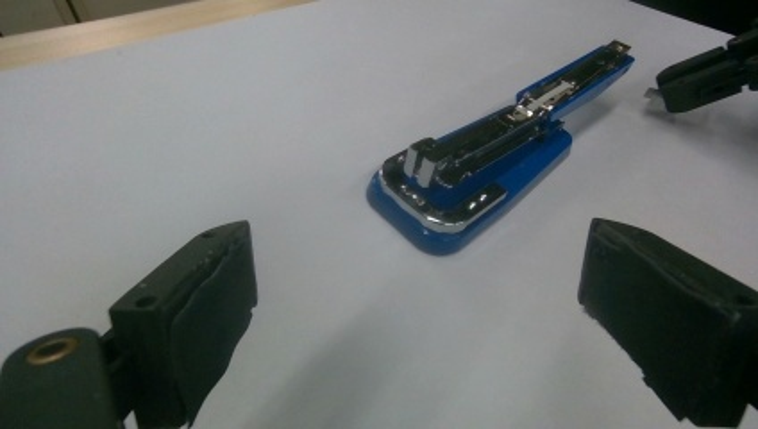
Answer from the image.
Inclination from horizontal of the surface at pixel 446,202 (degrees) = 10
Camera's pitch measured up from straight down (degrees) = 42
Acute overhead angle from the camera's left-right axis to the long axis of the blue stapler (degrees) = 41
